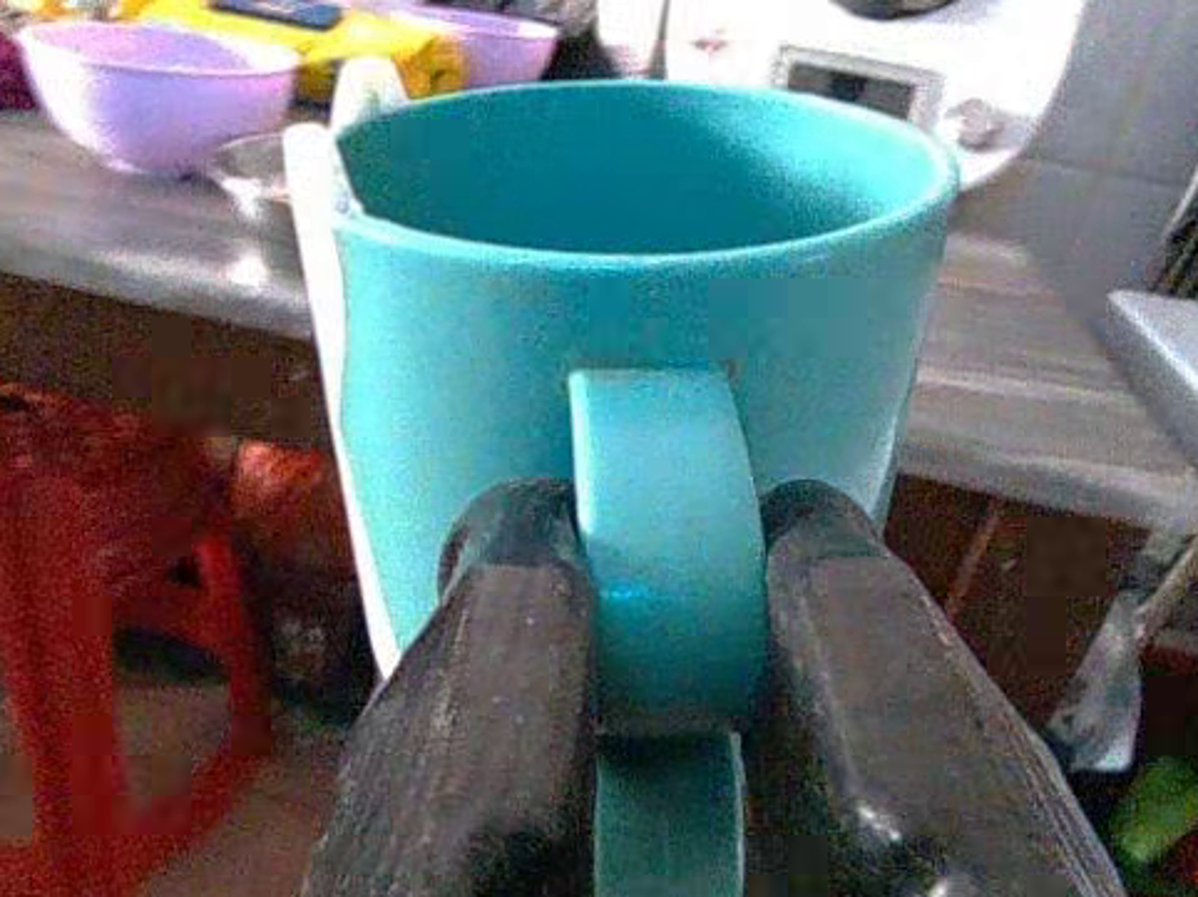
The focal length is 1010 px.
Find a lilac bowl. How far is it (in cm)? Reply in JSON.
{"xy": [142, 93], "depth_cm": 51.3}
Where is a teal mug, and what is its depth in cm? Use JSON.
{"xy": [644, 291], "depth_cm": 8.7}
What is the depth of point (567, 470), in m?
0.101
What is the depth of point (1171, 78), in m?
0.938
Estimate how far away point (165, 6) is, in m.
0.749
